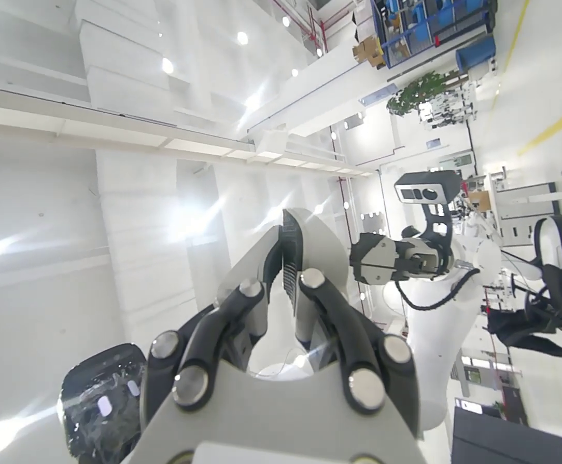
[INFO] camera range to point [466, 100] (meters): 4.99
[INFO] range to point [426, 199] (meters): 0.29
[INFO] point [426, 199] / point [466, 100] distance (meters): 6.76
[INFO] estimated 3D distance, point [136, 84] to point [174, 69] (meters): 0.95
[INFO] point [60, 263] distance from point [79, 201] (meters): 1.03
